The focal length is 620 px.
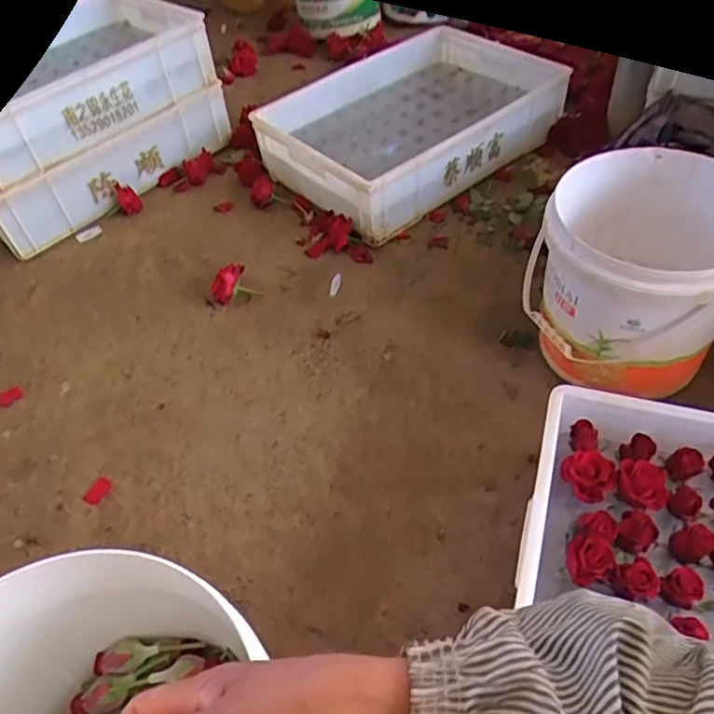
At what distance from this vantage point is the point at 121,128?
1.356 m

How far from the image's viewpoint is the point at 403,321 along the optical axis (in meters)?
1.143

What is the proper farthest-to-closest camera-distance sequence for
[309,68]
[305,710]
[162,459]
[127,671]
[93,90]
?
[309,68]
[93,90]
[162,459]
[127,671]
[305,710]

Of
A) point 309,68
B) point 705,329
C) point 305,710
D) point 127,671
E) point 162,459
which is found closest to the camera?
point 305,710

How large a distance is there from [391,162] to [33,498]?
915mm

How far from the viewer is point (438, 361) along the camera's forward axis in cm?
108.1

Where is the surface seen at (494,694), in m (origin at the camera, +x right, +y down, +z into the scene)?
(0.053, 0.131, 0.242)

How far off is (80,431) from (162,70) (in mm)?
800

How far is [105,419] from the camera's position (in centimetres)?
105.5

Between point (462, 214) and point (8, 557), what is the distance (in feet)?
3.366

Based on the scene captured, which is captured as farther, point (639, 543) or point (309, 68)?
point (309, 68)

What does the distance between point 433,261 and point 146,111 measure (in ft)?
2.371

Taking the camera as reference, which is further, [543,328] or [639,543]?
[543,328]

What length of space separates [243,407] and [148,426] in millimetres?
159

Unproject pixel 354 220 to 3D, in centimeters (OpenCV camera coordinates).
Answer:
(-0.5, -28.0, 128.1)

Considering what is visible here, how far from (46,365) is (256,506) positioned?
528 millimetres

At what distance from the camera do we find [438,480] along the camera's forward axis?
0.934 meters

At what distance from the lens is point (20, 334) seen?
1.210m

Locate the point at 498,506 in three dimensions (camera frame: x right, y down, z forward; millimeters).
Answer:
(205, 217, 905)

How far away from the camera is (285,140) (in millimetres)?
1299

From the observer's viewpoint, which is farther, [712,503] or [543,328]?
[543,328]

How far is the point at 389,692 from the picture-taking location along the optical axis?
0.249 m

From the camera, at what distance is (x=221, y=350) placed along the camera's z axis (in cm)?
115.3
